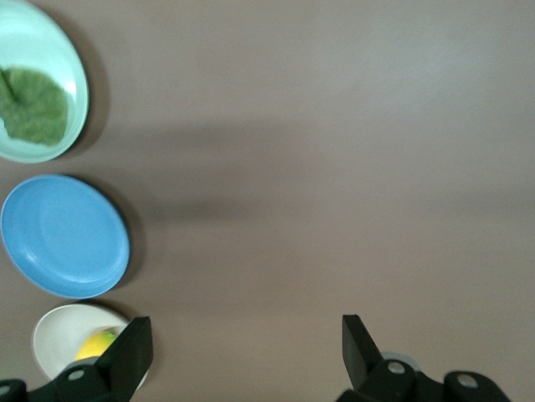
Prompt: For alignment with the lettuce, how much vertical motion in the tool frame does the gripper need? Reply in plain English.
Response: Nudge it 0.153m up.

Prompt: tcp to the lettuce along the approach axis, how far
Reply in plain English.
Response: About 0.291m, forward only.

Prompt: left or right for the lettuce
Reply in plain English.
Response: For the lettuce, it's left.

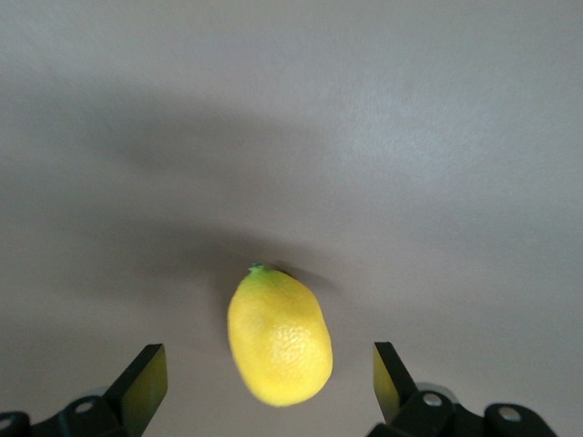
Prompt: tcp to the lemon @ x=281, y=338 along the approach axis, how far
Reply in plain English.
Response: About 0.038m, forward only.

